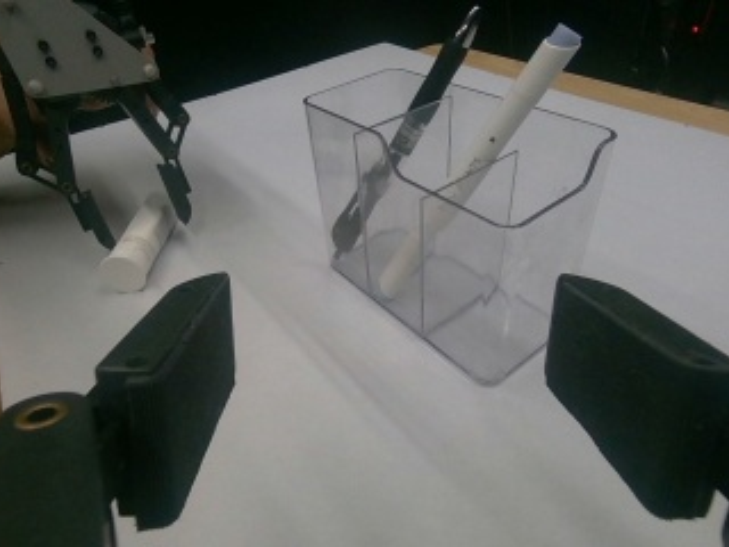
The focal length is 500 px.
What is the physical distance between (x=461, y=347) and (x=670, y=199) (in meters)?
0.206

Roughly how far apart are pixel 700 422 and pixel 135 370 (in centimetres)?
7.6

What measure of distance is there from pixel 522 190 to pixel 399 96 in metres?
0.085

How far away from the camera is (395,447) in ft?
0.671

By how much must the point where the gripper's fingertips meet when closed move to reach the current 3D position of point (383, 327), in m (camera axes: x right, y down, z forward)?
(0.007, 0.021, 0.147)

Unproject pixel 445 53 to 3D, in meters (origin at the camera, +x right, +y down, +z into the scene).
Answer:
(0.036, -0.100, 0.227)

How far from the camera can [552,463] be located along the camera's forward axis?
196 millimetres

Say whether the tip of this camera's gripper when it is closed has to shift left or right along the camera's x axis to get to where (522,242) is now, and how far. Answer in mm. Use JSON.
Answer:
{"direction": "right", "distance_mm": 52}

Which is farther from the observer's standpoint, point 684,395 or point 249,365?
point 249,365

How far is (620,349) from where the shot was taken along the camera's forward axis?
0.080 m

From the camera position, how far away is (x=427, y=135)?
24.5cm

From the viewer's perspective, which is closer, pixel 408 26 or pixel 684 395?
pixel 684 395

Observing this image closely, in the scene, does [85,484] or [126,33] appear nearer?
[85,484]

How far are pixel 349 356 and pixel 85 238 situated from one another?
22.8 cm

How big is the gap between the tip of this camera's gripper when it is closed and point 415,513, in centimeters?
10.9

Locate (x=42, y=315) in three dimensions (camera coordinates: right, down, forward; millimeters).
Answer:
(-191, 25, 282)

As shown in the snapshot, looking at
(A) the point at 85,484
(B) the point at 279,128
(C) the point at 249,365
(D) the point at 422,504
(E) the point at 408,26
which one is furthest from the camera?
(E) the point at 408,26

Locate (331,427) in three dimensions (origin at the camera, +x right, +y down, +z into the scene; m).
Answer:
(-0.015, 0.067, 0.214)

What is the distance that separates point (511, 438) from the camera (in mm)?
205

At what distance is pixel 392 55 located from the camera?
634mm

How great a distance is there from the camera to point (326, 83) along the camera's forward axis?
1.860 feet

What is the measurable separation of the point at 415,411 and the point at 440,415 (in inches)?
0.43

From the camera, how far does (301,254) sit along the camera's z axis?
313 mm

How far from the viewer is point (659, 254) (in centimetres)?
29.1

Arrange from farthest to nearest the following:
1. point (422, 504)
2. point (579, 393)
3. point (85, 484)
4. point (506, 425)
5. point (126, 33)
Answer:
point (126, 33) > point (506, 425) > point (422, 504) > point (579, 393) > point (85, 484)

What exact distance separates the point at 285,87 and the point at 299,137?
5.79 inches

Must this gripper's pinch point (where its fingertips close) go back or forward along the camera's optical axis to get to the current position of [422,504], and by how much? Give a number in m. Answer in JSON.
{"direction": "forward", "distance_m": 0.073}
